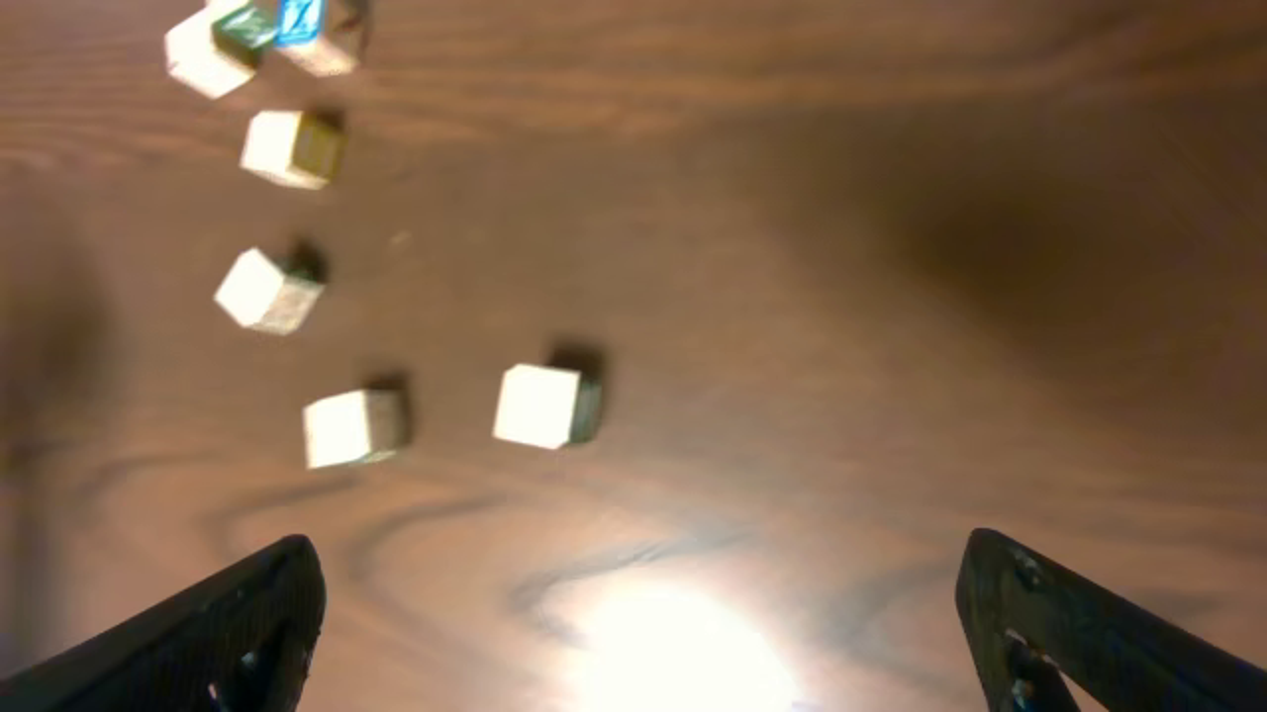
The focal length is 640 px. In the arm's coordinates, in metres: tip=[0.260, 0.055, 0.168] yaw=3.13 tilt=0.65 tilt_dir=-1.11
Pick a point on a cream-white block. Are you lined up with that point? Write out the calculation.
Cream-white block: pixel (266, 297)
Going straight down, the gripper lands at: (771, 497)
Gap right in the image ~ -0.247 m
Gap up in the image ~ 0.094 m
Image right, in the arm's axes = (cos(yaw), sin(yaw)) = (cos(3.13), sin(3.13)) = (-1.000, 0.012)
Image up, in the arm's axes = (-sin(yaw), cos(yaw)) = (-0.012, -1.000)
Move = gap right * image right + gap up * image up = -0.247 * (-1.000, 0.012) + 0.094 * (-0.012, -1.000) = (0.246, -0.097) m
New position = tip + move = (0.260, 0.055) + (0.246, -0.097) = (0.506, -0.042) m
Length of the move = sqrt(0.246**2 + (-0.097)**2) = 0.264 m
Lined up (within 0.02 m)? 0.264 >= 0.02, so no
